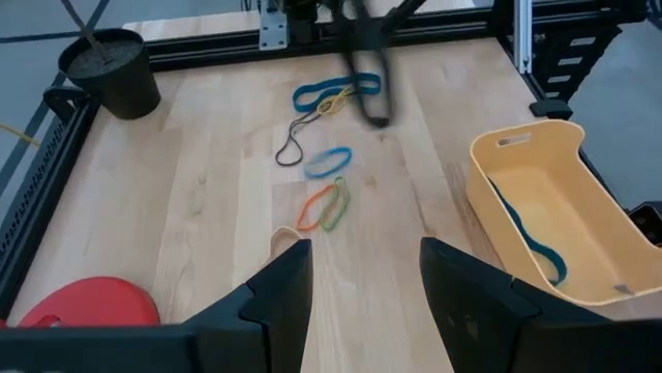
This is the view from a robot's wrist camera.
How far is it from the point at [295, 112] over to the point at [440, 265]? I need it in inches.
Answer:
about 18.9in
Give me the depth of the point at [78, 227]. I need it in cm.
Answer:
about 43.6cm
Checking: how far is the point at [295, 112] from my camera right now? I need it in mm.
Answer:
about 538mm
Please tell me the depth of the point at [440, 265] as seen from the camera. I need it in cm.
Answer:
about 8.9cm
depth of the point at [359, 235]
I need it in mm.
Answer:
about 412mm
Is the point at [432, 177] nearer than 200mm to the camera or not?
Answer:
no
